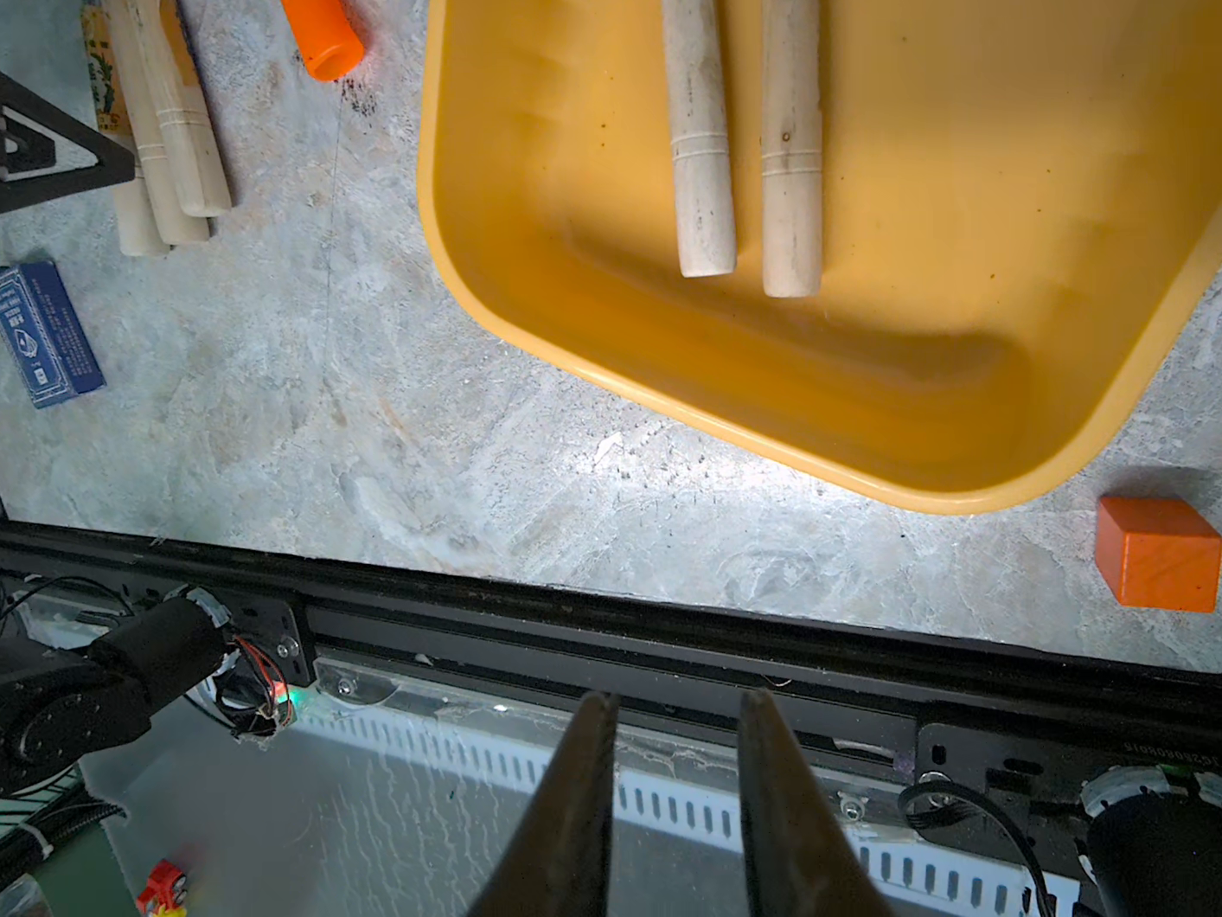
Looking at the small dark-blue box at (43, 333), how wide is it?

54 mm.

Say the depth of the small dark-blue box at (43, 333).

413 mm.

